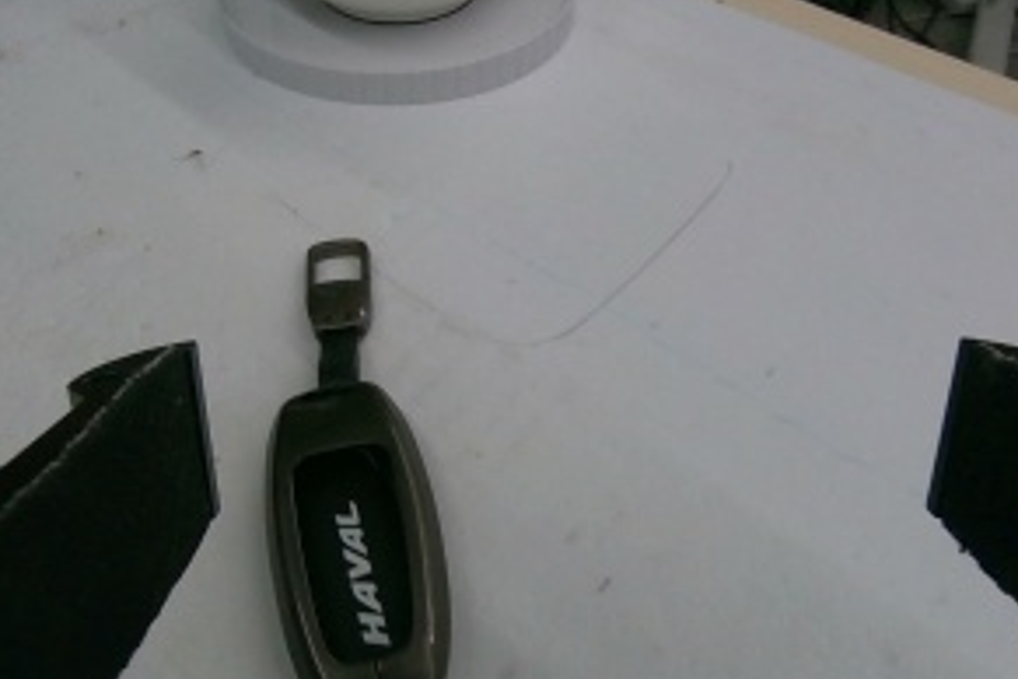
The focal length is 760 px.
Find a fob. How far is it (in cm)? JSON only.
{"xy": [351, 519], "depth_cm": 17.9}
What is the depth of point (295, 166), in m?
0.291
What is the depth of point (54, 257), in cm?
26.0
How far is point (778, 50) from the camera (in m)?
0.346
